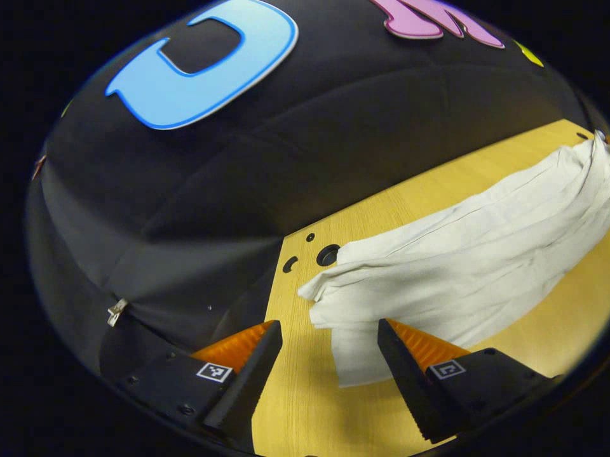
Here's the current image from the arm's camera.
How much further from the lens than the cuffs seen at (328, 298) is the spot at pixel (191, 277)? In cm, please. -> 19.7
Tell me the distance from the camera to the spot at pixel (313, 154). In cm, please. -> 32.4
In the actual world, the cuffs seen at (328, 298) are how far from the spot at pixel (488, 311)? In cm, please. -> 22.1
